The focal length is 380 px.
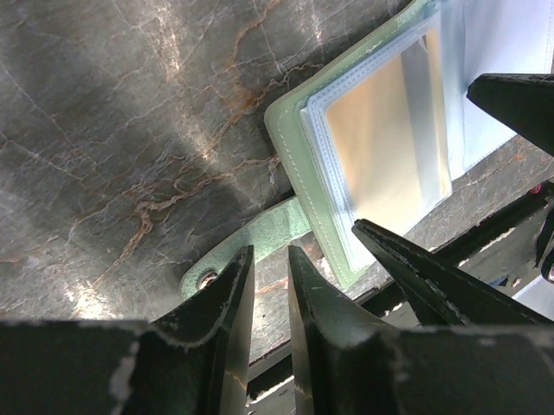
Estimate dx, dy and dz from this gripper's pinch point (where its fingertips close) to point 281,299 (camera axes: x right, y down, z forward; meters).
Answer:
(0.005, 0.026, 0.032)

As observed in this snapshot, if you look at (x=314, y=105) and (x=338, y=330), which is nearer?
(x=338, y=330)

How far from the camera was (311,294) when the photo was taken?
3.73 inches

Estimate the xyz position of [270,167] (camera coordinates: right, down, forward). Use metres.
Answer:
(-0.002, -0.015, 0.138)

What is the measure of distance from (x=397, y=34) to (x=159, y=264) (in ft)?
0.385

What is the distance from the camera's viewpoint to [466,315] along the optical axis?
0.105 metres

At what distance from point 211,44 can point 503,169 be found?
0.691 ft

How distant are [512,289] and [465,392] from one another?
0.391m

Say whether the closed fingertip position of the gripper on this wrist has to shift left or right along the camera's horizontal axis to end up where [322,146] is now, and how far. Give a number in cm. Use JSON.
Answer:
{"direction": "right", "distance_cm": 1.9}

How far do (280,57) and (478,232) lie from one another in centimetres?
22.8

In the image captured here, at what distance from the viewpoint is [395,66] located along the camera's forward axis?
0.137 m

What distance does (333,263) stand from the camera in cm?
17.5

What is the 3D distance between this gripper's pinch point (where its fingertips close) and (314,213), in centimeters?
2.5

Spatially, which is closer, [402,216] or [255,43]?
[255,43]

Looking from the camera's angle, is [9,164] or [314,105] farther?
[314,105]

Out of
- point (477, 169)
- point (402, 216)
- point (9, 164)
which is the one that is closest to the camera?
point (9, 164)

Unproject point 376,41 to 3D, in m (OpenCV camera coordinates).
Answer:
(0.034, -0.057, 0.129)

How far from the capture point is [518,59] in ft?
0.582

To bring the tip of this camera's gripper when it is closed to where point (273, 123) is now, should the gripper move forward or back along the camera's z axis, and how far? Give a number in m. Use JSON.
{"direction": "back", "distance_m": 0.025}

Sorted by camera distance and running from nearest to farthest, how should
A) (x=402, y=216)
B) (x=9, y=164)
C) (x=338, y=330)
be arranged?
(x=338, y=330) → (x=9, y=164) → (x=402, y=216)

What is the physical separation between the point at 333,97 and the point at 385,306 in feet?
0.546

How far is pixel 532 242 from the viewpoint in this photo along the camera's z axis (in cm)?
33.5

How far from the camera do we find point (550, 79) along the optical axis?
13.8 centimetres

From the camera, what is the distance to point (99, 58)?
93mm

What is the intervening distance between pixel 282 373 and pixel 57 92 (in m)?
0.190

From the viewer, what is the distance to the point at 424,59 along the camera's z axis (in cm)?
14.4

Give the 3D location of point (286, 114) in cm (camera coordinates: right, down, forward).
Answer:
(0.3, -3.1, 12.4)
